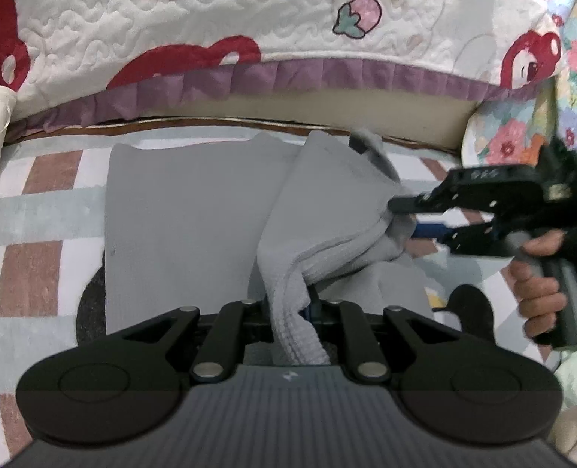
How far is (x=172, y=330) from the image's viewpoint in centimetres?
7.9

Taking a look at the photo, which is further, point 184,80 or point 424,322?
point 184,80

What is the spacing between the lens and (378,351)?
0.068 metres

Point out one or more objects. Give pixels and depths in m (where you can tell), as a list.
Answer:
- grey knit garment (181,232): 0.218 m
- purple frill (285,75): 0.325 m
- bed cover (35,262)

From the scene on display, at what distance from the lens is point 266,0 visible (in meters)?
0.235

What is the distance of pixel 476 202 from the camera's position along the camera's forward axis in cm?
18.4

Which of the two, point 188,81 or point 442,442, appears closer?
point 442,442

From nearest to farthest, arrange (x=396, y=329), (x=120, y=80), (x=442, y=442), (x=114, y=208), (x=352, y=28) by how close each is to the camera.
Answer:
(x=442, y=442) < (x=396, y=329) < (x=114, y=208) < (x=120, y=80) < (x=352, y=28)

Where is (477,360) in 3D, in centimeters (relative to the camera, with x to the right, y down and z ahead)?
(5.0, 3.4, 5.7)

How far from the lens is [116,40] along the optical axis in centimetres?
20.8

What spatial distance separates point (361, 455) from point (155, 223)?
8.69 inches

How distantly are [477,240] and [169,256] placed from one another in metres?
0.278

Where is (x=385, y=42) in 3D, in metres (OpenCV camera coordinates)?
(0.140, -0.274, 0.315)

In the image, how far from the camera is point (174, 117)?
32.6 cm

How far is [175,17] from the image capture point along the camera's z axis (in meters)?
0.216

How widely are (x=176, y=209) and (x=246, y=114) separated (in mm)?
200

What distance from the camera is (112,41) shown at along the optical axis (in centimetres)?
20.7

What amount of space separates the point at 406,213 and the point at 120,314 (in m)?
0.243
